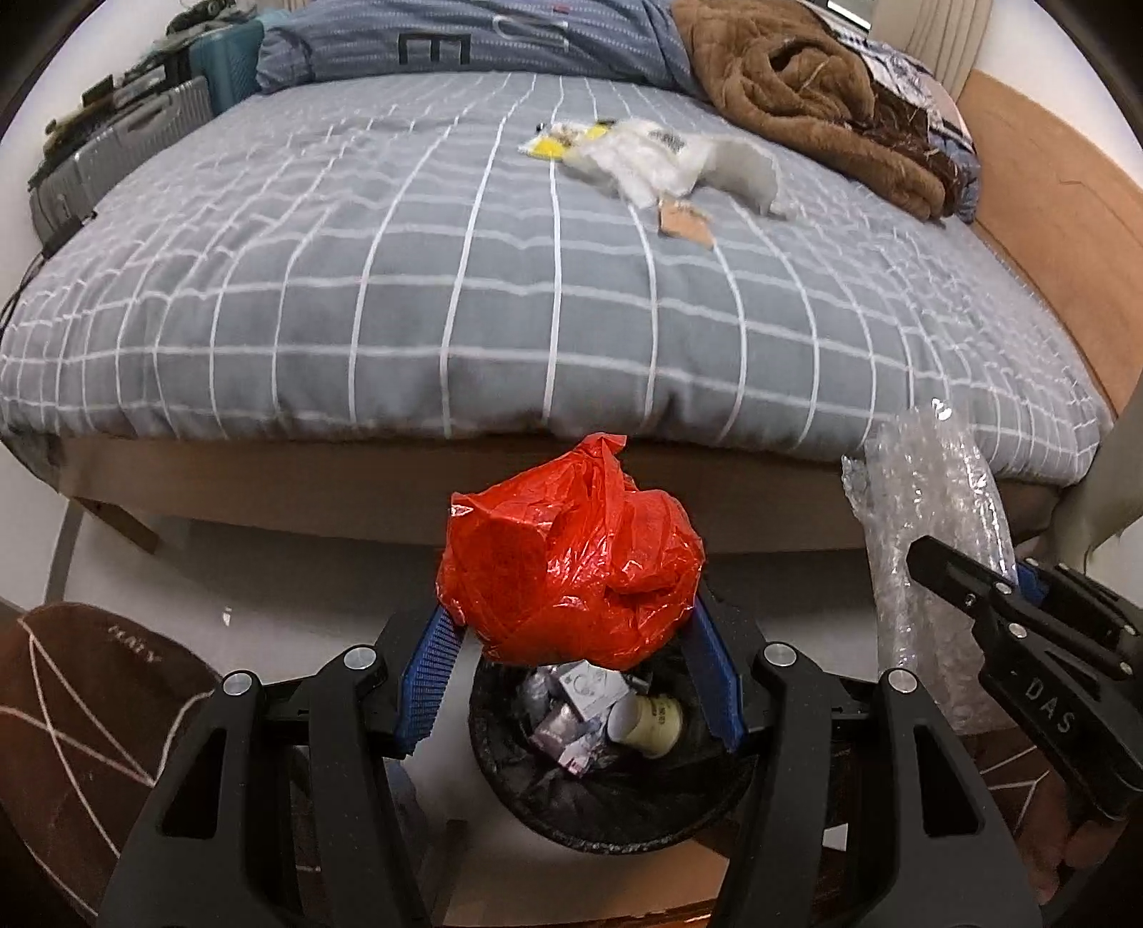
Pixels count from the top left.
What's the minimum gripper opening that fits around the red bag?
0.060 metres
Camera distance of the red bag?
0.091 metres
